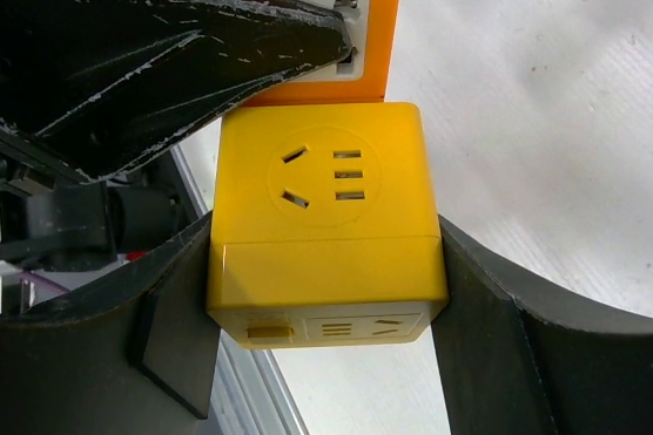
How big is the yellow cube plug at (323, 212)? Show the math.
Real span: about 7.1 cm
Opposite edges: (319, 106), (329, 345)
Span in pixels = sqrt((329 - 319)^2 + (345 - 106)^2) = 239 px
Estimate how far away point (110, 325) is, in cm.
6.6
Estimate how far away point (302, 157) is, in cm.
12.5
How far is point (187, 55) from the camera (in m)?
0.107
